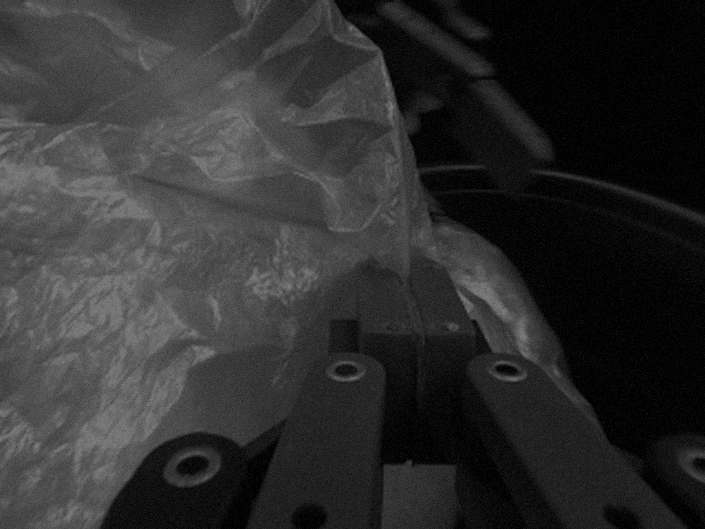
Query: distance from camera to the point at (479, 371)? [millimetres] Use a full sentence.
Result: Relative to the camera, the point at (479, 371) sits at a depth of 72 mm.
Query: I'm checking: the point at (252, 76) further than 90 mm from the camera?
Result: Yes.
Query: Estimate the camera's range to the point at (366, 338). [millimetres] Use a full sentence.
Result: The picture puts the point at (366, 338) at a depth of 81 mm.
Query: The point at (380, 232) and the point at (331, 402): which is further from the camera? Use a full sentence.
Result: Of the pair the point at (380, 232) and the point at (331, 402), the one farther out is the point at (380, 232).
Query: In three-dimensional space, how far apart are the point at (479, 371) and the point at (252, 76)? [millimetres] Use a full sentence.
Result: distance from the point at (479, 371) to the point at (252, 76) is roughly 120 mm
